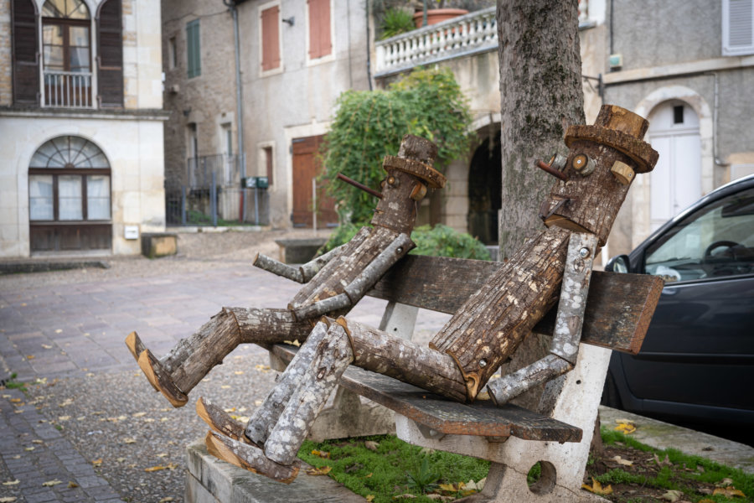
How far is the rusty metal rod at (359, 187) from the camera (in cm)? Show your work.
Endpoints: (337, 175), (382, 197)
Actual size ≈ 22.2 cm
Size in pixels = sqrt((382 - 337)^2 + (197 - 175)^2) = 50 px
Focal length ≈ 780 px
Distance = focal length * actual size / size in pixels = 780 * 22.2 / 50 = 346.3 cm
